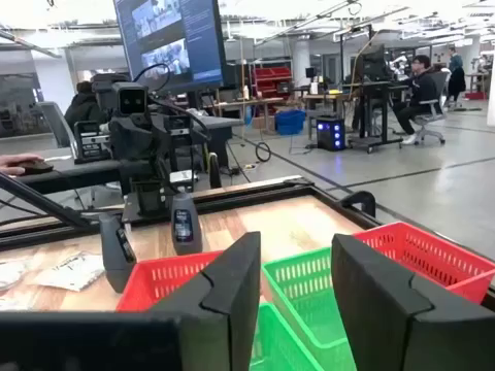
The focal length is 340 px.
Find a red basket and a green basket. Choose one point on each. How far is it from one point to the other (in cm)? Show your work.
Red basket: at (432, 257), depth ≈ 43.7 cm
Green basket: at (299, 278), depth ≈ 42.2 cm
Gap in the image plane ≈ 17.8 cm
Depth gap = 43.7 − 42.2 = 1.5 cm
Distance = √(gap in the image plane² + depth gap²) = √(17.8² + 1.5²) = 17.9 cm
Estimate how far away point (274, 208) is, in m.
0.745
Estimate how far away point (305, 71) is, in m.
5.667
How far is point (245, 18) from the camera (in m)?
5.381
